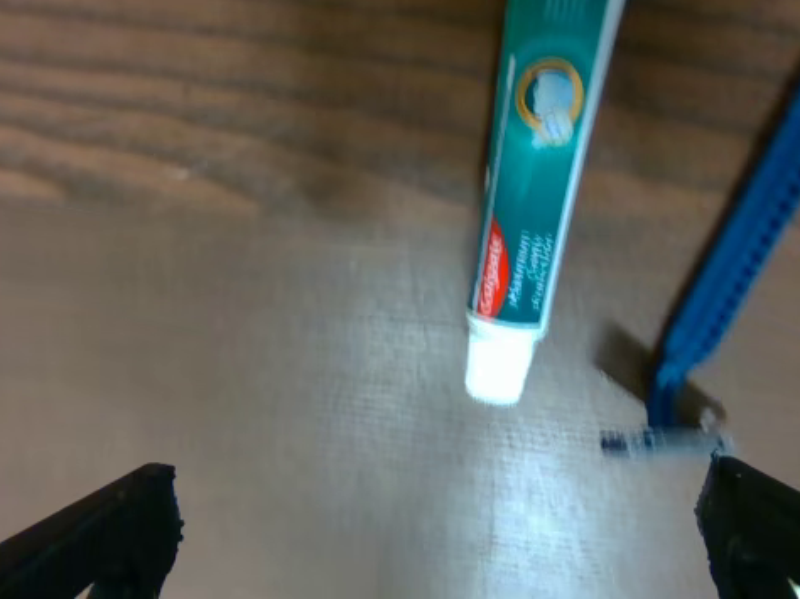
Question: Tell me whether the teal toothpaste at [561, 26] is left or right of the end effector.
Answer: right

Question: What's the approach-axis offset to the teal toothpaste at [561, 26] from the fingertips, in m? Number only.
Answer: 0.061

